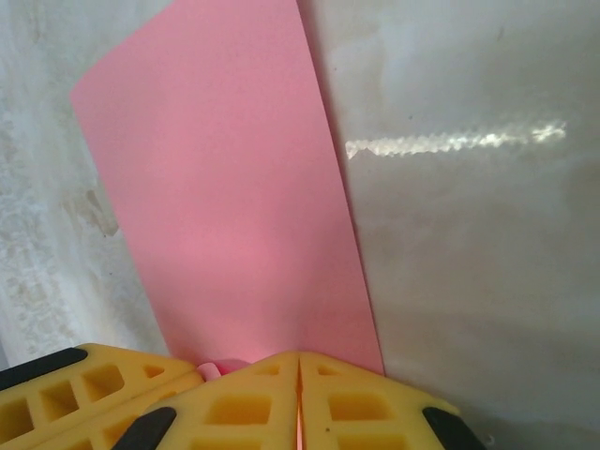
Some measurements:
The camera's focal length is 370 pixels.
How far apart sideways are the gripper tips and the pink paper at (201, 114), and in what direction? [cm] left: 2.6
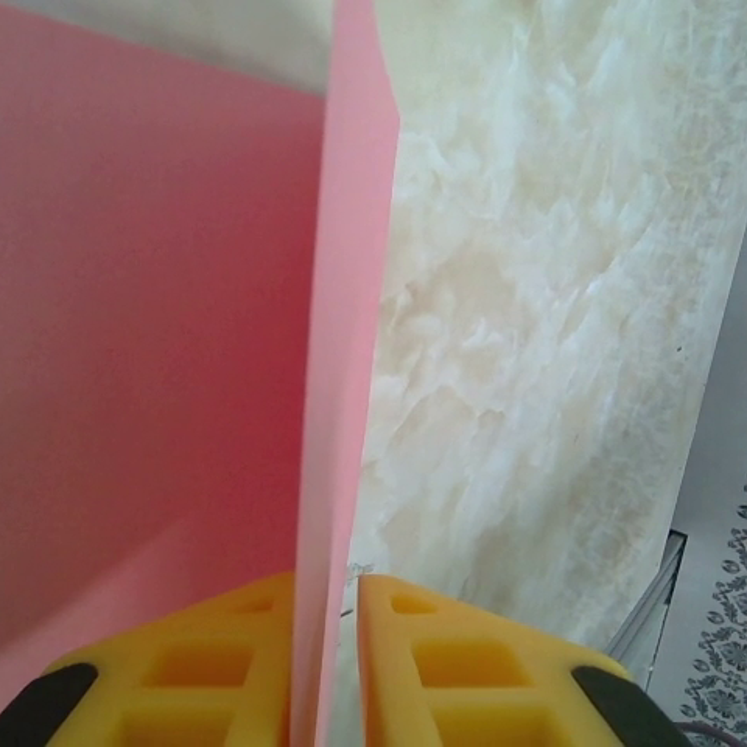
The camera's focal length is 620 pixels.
How far apart sideways are the gripper tips and the pink paper at (363, 120), and in what direction? [cm] right: 0.5
